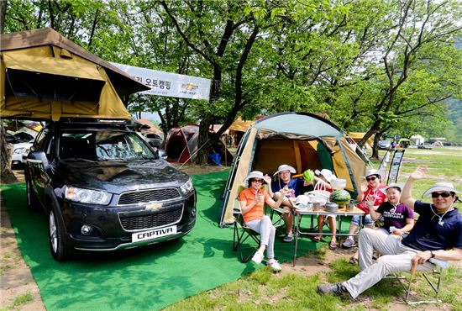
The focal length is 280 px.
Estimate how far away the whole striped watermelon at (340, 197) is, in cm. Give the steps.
Edge pixels: (329, 197), (350, 196)
True size ~ 31.4 cm
Size in the image = sqrt((350 - 329)**2 + (197 - 196)**2) = 21 px
Depth = focal length * true size / size in the image = 280 * 31.4 / 21 = 418.7 cm
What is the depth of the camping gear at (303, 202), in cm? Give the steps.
Edge pixels: (295, 202), (311, 202)
True size ~ 23.9 cm
Size in the image = 311 - 295 = 16 px
Depth = focal length * true size / size in the image = 280 * 23.9 / 16 = 418.2 cm
